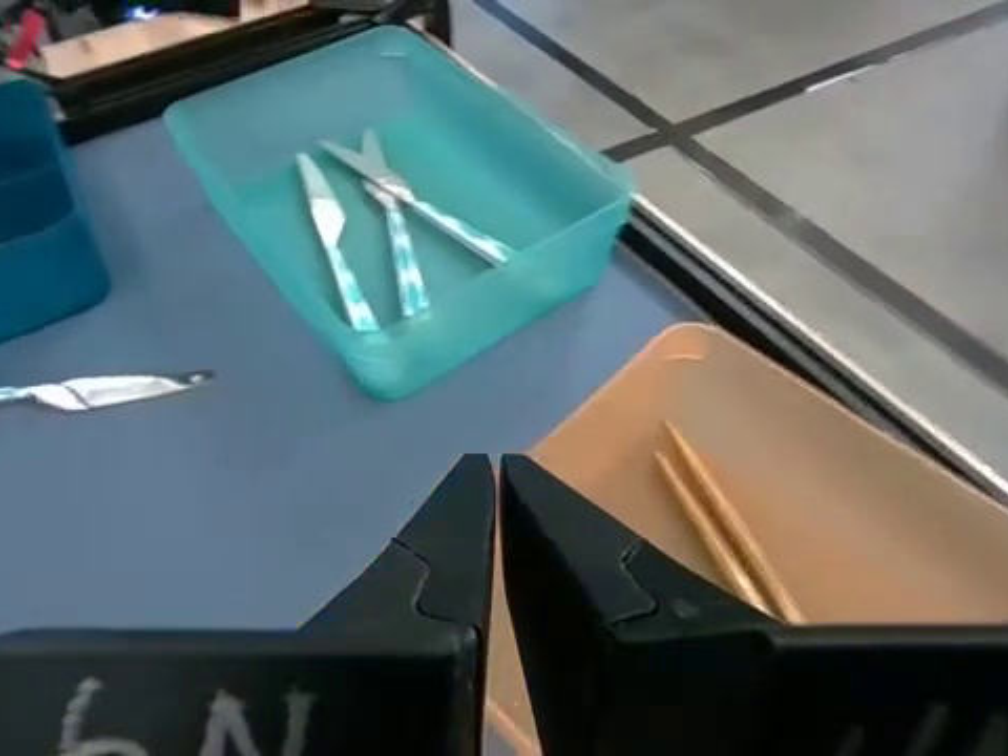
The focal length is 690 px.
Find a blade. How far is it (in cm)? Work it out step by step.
Position in the image: (99, 391)
Edge pixels: (37, 399), (210, 378)
Span in pixels = √((210 − 37)² + (399 − 378)²) = 174 px
Actual span ≈ 9.6 cm
Distance = focal length × actual span / span in pixels = 690 × 9.6 / 174 = 38.1 cm
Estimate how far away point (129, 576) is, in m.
0.318
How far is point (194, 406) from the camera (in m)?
0.377
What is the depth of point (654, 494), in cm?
33.0
